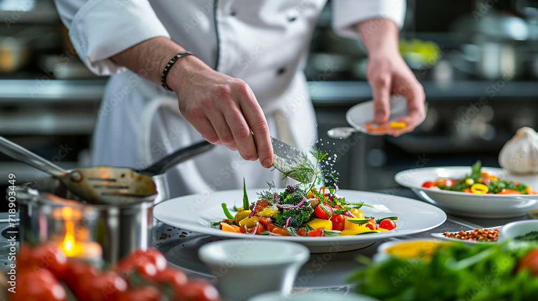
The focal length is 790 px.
- Check the length of the white dinner plate located at x=383, y=208.
- Somewhere around 363 millimetres.
- Need to know how long the red tomato located at x=43, y=258 is before moving on.
- My estimate is 42 millimetres.
- closest to cam between the yellow bell pepper slice located at x=357, y=231 and the red tomato located at x=43, y=258?
- Going with the red tomato.
